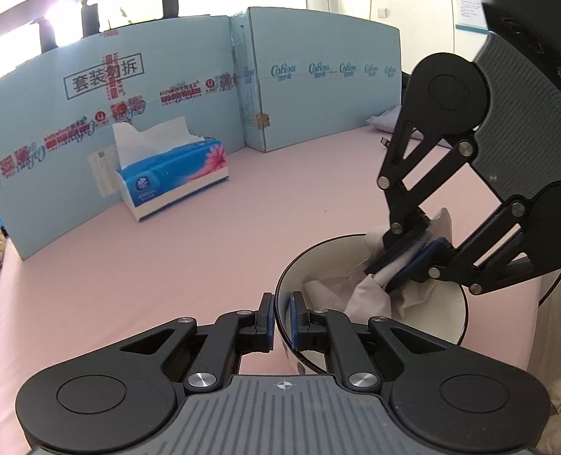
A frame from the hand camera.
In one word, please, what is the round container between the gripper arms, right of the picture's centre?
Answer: Bowl
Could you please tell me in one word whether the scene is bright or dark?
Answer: Bright
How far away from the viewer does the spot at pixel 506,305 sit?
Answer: 166 millimetres
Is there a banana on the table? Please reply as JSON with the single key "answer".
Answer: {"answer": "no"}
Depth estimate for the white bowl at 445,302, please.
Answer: 141 millimetres
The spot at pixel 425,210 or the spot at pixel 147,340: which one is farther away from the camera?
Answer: The spot at pixel 425,210
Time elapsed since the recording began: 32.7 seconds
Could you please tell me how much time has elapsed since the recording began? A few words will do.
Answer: 32.7 seconds
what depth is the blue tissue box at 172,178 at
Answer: 338 millimetres
